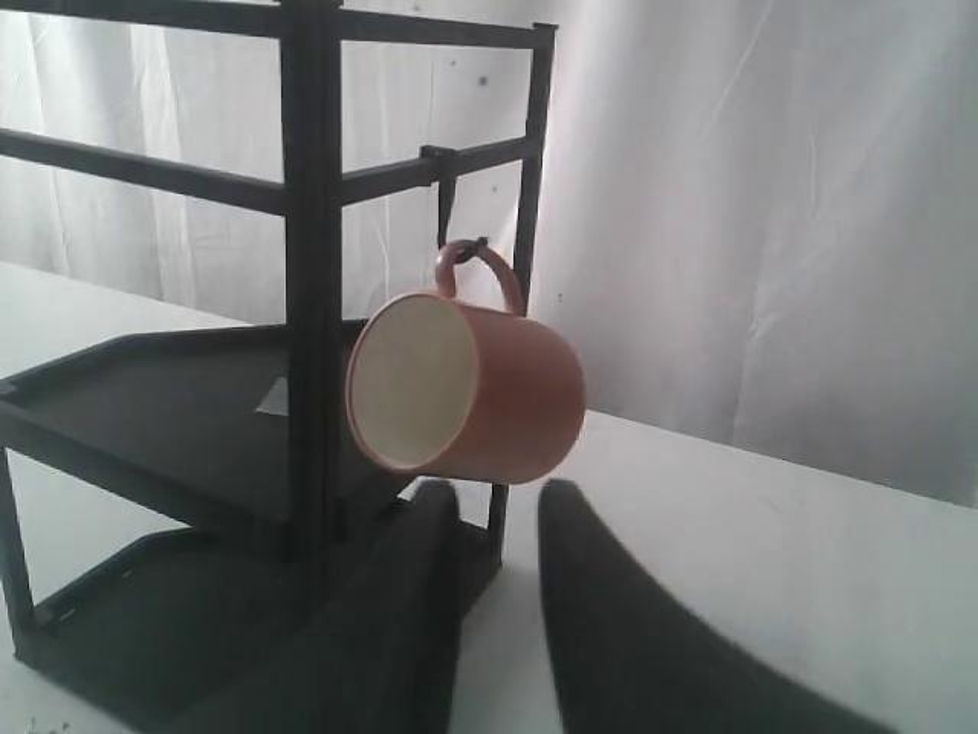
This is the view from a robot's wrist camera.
(1) Whether the black rack near column 315, row 305 is to the gripper's right. Write 1 for yes and 0 for no.
Solution: 0
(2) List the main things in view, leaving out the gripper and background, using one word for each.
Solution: mug, rack, hook
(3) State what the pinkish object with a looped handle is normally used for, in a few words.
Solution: Holding drinks
(4) How far does the TCP still need to travel forward to reach the level of the black rack near column 315, row 305 in millimeters?
Solution: 179
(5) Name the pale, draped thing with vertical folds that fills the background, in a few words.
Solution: A curtain or fabric backdrop
